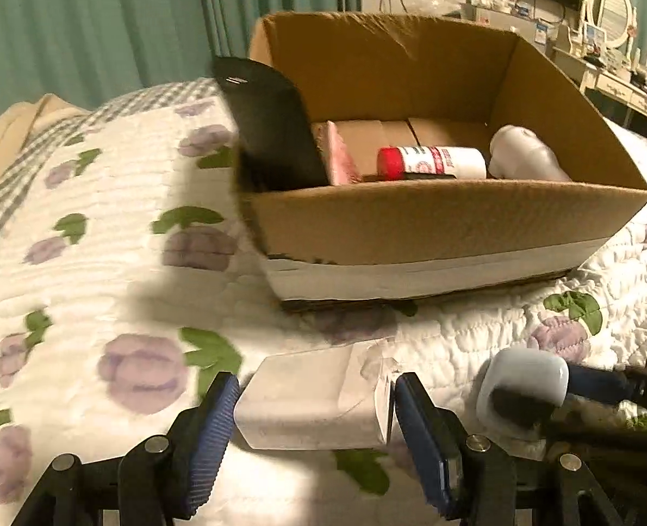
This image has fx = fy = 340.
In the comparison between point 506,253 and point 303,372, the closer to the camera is point 303,372.
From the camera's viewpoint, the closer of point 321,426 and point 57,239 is point 321,426.
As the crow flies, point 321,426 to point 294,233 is 68 millimetres.
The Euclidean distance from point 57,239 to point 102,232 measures 48 millimetres.
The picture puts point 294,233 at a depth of 119 millimetres.
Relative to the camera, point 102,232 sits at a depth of 215 millimetres.
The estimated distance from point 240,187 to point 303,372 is 68 millimetres.
